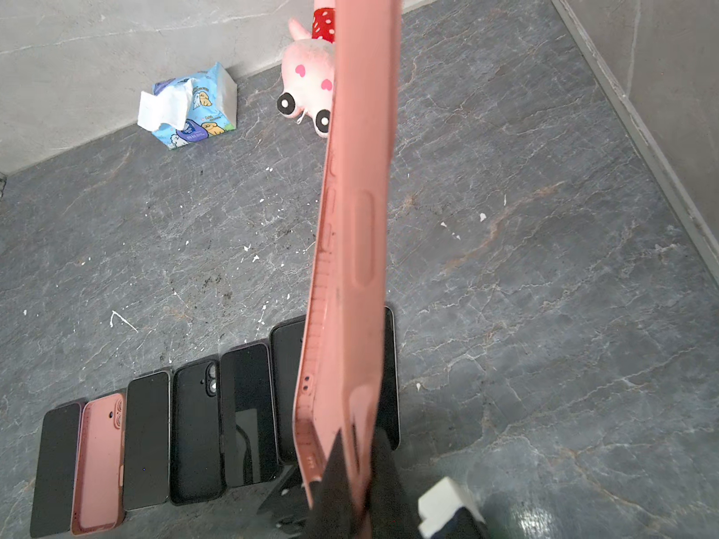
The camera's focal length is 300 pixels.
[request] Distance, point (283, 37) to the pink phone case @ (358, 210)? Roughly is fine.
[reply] Close to 637 millimeters.
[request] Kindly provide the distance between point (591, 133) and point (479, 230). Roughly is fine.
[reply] Close to 179 millimeters.
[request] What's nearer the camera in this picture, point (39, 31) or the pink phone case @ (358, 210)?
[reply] The pink phone case @ (358, 210) is in front.
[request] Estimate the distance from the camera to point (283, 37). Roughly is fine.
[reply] Somewhere near 549 millimeters.
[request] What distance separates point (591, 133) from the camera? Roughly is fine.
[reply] It's 371 millimeters away.
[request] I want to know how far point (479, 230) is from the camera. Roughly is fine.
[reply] Depth: 370 millimeters.
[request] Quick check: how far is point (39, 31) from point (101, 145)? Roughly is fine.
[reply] Around 182 millimeters, point to point.
